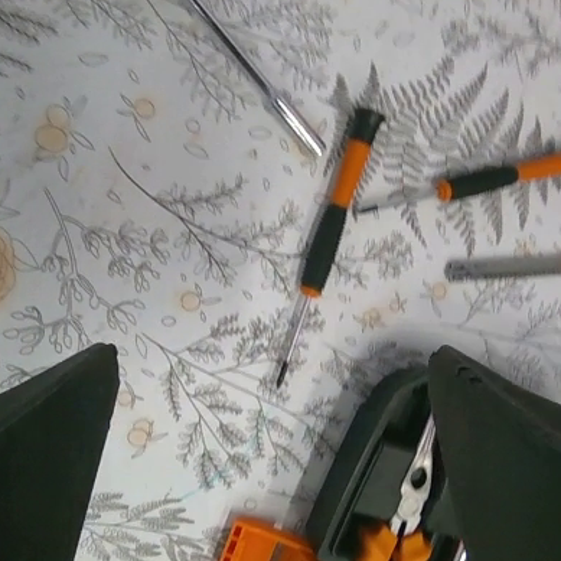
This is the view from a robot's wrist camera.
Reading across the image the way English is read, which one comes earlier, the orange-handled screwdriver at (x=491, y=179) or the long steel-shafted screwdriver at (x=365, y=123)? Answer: The long steel-shafted screwdriver
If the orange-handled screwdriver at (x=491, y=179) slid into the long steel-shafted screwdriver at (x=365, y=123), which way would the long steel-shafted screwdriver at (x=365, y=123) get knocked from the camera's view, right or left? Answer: Left
